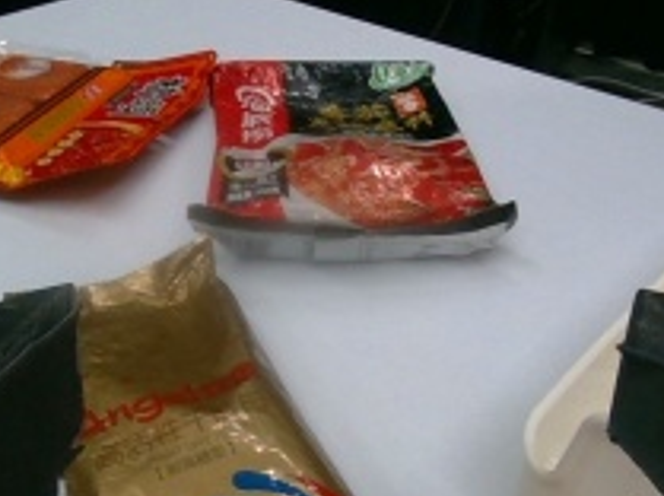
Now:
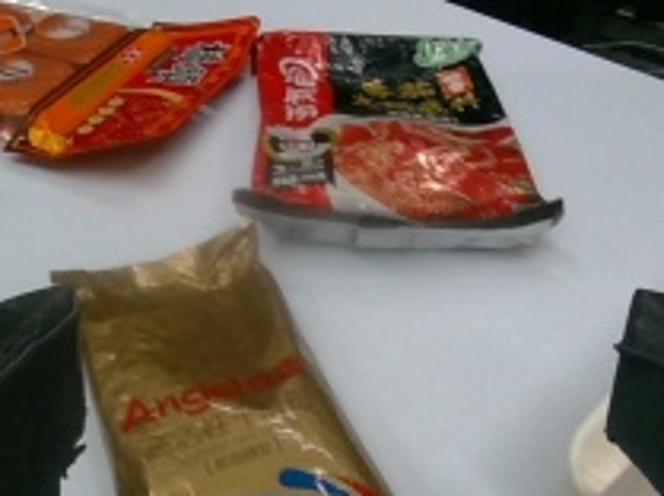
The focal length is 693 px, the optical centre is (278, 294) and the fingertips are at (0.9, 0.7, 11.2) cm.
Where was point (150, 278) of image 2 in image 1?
[106, 297]
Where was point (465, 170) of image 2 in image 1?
[418, 178]
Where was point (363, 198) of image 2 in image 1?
[317, 209]
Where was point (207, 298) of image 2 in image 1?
[164, 313]
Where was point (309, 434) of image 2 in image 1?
[264, 435]
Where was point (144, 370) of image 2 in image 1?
[96, 382]
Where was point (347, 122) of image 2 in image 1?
[302, 141]
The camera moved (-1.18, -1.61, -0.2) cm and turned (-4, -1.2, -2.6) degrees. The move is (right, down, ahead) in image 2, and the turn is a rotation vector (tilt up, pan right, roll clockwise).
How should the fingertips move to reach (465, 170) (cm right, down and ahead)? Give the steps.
Match in image 1: (418, 178)
Lens distortion: small
Without the rotation = (418, 178) rotated by (4, 1.2, 2.6) degrees = (442, 134)
Parallax in y = 134 − 170 = -36 px
Pixels from centre = 134 − 294 = -160 px
Depth = (focal length × move down − pixels from centre × move ahead) / parallax = (693 × (-1.61) − (-160) × (-0.2)) / (-36) = (-1115.73 − 32) / (-36) = -1147.73 / (-36) = 31.9 cm
Right of the camera = (x − centre x) × depth / focal length = (465 − 278) × 31.9 / 693 = 8.6 cm
Down from the camera = (y − centre y) × depth / focal length = (170 − 294) × 31.9 / 693 = -5.7 cm
From the fingertips = (right, down, depth) − fingertips = (8.6, -5.7, 31.9) − (0.9, 0.7, 11.2) = (7.7, -6.4, 20.7) cm
Would closing now pinch that exact spot? no
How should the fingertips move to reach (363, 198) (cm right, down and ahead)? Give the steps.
Match in image 1: (317, 209)
Lens distortion: small
Without the rotation = (317, 209) rotated by (4, 1.2, 2.6) degrees = (337, 161)
Parallax in y = 161 − 198 = -37 px
Pixels from centre = 161 − 294 = -133 px
Depth = (focal length × move down − pixels from centre × move ahead) / parallax = (693 × (-1.61) − (-133) × (-0.2)) / (-37) = (-1115.73 − 26.6) / (-37) = -1142.33 / (-37) = 30.9 cm
Right of the camera = (x − centre x) × depth / focal length = (363 − 278) × 30.9 / 693 = 3.8 cm
Down from the camera = (y − centre y) × depth / focal length = (198 − 294) × 30.9 / 693 = -4.3 cm
From the fingertips = (right, down, depth) − fingertips = (3.8, -4.3, 30.9) − (0.9, 0.7, 11.2) = (2.9, -5.0, 19.7) cm
Would closing now pinch that exact spot? no
